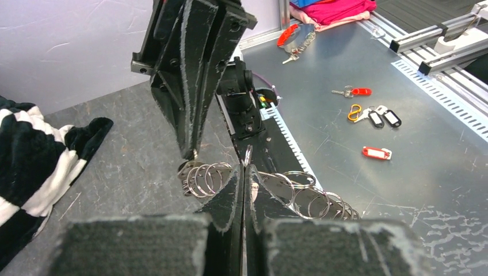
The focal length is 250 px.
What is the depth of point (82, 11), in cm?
64.5
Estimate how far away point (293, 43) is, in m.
0.775
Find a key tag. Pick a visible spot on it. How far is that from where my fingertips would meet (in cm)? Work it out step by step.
Where the fingertips would meet: at (244, 170), depth ≈ 14.9 cm
Key tag: at (393, 121), depth ≈ 53.6 cm
Forward = object depth − fingertip depth = 53.6 − 14.9 = 38.7 cm
Right of the fingertips ≈ 31.9 cm
Down from the fingertips ≈ -5.7 cm
Total distance = √(forward² + right² + down²) = √(38.7² + 31.9² + (-5.7)²) = 50.5 cm
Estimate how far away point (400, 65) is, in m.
0.649
